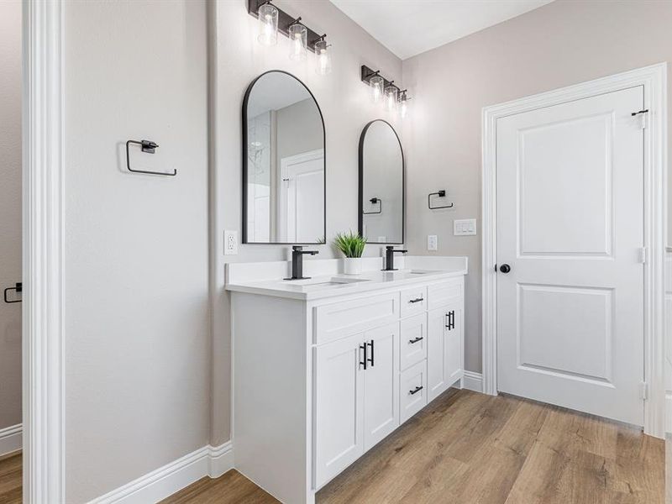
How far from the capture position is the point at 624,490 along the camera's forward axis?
5.37ft

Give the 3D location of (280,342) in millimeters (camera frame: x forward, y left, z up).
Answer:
(1597, 240, -389)

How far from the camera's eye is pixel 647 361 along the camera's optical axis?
7.11ft

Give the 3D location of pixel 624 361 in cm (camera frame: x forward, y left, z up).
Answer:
(224, -175, -66)

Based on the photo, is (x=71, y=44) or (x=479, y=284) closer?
(x=71, y=44)

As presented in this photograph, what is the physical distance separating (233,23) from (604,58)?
2224 millimetres

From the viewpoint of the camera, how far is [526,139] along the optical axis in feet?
8.43

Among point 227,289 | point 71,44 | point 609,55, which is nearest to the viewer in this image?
point 71,44

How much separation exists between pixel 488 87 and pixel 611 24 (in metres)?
0.76

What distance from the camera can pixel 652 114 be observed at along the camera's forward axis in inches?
83.6

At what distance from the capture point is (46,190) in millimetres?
1325

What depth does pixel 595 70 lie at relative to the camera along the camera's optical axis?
232 cm

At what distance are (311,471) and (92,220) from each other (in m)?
1.32

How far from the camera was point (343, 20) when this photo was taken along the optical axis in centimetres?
256

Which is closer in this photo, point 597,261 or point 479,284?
point 597,261

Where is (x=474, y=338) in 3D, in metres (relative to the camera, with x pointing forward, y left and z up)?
(2.81, -1.05, -0.65)

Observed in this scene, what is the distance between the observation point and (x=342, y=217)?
254cm

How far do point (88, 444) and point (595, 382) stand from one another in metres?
2.76

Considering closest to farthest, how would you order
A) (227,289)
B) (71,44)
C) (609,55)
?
(71,44) → (227,289) → (609,55)

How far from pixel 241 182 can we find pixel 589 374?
243 centimetres

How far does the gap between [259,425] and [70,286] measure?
38.3 inches

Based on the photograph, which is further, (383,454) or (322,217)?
(322,217)

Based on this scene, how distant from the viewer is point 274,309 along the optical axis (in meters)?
1.63
